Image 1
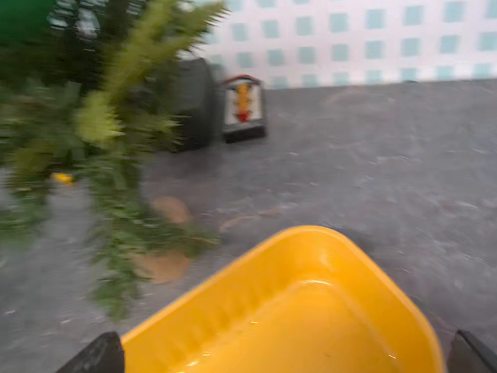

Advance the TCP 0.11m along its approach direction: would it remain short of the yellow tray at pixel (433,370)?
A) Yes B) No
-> B
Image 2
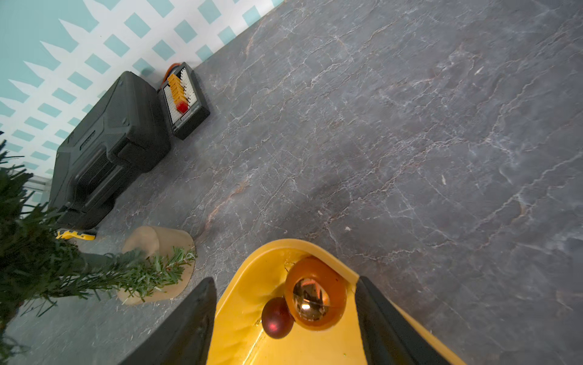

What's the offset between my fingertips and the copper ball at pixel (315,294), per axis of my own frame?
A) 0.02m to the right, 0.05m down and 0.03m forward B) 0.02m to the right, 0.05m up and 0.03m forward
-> A
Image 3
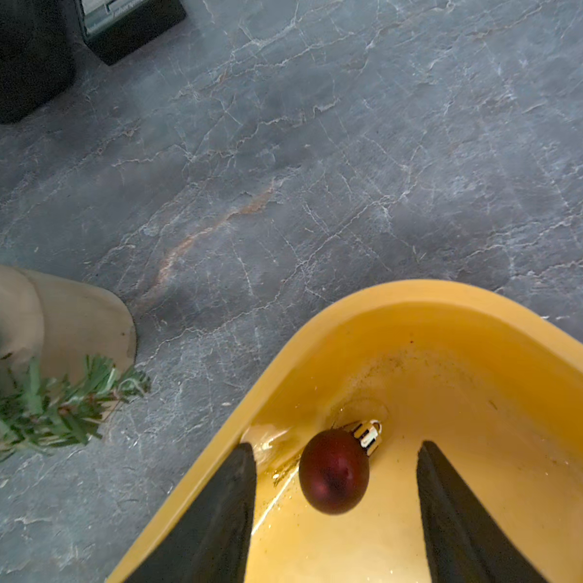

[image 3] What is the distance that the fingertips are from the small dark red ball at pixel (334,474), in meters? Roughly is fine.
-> 0.03m
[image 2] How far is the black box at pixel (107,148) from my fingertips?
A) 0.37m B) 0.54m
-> A
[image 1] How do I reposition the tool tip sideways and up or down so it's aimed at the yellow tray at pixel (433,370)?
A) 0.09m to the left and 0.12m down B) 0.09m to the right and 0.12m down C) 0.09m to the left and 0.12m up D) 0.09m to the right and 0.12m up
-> B
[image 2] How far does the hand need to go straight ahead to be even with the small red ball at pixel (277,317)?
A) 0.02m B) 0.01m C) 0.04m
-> C
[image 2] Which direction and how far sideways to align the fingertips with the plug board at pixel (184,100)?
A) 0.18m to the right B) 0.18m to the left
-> B
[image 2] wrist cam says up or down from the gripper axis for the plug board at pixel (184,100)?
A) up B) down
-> A
